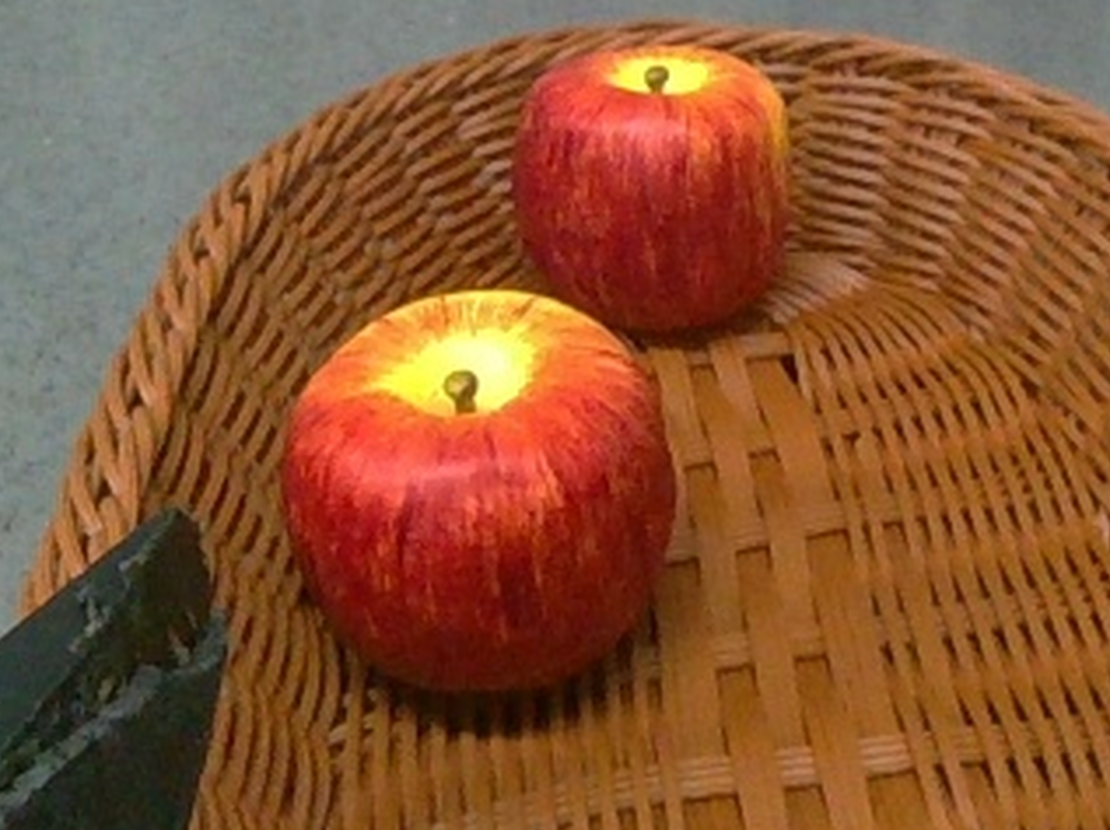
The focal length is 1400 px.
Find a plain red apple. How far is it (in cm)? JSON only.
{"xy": [477, 474], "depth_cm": 23.3}
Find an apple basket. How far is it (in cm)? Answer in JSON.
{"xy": [975, 747], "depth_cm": 25.5}
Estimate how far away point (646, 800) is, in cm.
24.4
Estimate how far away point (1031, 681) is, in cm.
26.8
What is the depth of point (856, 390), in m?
0.345
